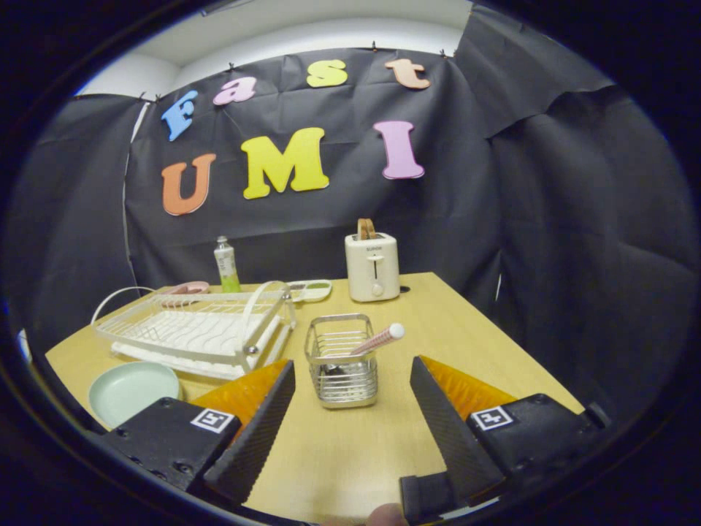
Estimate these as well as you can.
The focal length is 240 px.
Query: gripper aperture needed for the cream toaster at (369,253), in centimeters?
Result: approximately 10.9cm
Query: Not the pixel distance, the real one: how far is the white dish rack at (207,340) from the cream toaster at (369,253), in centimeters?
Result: approximately 39.4cm
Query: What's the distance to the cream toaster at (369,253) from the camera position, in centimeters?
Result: approximately 48.5cm
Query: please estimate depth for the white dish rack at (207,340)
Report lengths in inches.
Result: approximately 14.8in
